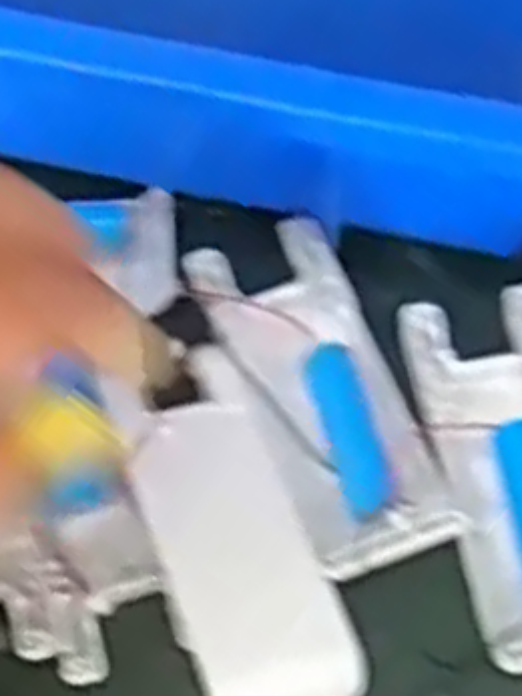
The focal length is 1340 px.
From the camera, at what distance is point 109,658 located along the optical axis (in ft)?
1.12

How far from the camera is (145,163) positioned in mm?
409

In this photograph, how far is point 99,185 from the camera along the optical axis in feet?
1.31

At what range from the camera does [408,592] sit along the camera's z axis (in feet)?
1.14

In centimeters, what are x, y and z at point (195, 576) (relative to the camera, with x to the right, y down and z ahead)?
(-1.6, 5.7, 33.6)

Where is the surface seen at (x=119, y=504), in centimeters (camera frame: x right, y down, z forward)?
(-3.8, 4.2, 35.6)

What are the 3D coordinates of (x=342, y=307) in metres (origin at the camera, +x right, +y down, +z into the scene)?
(0.023, -0.011, 0.382)

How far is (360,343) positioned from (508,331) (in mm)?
42

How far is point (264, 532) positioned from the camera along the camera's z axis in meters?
0.34

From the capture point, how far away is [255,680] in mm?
330

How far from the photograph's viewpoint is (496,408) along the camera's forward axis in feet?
1.21

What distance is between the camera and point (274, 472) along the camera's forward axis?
0.35 metres

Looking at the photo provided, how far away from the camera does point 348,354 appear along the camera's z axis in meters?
0.37
